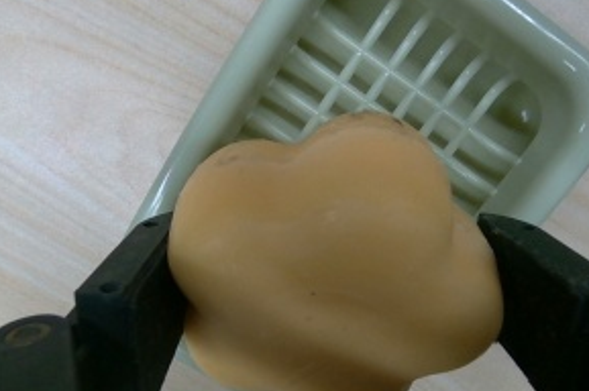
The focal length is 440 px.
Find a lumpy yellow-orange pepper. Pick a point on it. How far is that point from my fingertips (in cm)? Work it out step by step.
Where the fingertips would meet: at (327, 247), depth ≈ 11.2 cm
Lumpy yellow-orange pepper: at (333, 269), depth ≈ 7.1 cm
Ahead = object depth − fingertip depth = 7.1 − 11.2 = -4.1 cm
Right of the fingertips ≈ -0.2 cm
Down from the fingertips ≈ 0.1 cm
Straight-line distance = √(ahead² + right² + down²) = √((-4.1)² + (-0.2)² + 0.1²) = 4.1 cm
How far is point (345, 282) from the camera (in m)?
0.072
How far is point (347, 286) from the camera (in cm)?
7.2
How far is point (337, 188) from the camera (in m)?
0.068
